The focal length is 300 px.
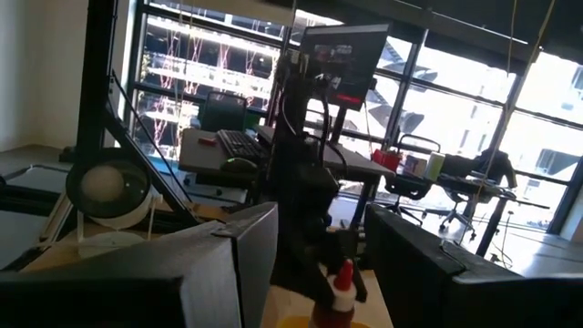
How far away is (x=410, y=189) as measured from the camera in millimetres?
3162

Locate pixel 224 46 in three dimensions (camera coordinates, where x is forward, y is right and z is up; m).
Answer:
(3.151, -0.782, 1.249)

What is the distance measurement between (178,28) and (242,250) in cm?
353.6

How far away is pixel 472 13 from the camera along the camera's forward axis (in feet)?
10.125

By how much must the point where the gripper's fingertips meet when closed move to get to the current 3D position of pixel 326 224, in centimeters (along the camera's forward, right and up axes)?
(21.8, 2.1, -4.8)

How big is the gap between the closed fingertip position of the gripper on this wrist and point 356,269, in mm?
177

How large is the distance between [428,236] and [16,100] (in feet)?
12.285

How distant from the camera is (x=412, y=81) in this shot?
3.399 metres

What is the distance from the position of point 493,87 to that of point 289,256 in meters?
4.103

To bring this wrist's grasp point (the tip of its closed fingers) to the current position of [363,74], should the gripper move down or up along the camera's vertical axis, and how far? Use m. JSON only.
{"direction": "up", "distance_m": 0.329}

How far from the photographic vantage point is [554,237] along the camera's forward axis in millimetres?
3910

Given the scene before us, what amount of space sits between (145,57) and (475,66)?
3689 mm

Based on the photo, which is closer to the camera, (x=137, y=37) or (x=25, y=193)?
(x=25, y=193)

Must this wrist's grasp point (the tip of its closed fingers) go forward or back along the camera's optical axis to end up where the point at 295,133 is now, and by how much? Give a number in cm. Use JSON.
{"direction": "forward", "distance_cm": 26.9}

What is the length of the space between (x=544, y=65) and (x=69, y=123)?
5.258 m

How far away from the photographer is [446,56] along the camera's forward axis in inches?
132.49

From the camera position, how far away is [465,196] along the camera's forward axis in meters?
3.686

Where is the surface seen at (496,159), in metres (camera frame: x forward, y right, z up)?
(3.137, 2.124, 0.043)

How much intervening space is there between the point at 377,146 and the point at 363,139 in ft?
0.653

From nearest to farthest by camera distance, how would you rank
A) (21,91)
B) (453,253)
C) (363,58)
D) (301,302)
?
(453,253), (301,302), (363,58), (21,91)

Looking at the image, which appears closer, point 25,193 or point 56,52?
point 25,193

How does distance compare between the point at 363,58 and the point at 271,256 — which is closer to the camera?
the point at 271,256

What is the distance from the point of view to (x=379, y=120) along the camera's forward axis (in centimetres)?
352.2

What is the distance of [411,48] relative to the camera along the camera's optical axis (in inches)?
131.22

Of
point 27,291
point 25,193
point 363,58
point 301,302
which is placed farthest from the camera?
point 363,58

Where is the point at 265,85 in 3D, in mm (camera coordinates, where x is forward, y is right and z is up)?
(3288, -357, 874)

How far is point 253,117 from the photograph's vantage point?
314.6 cm
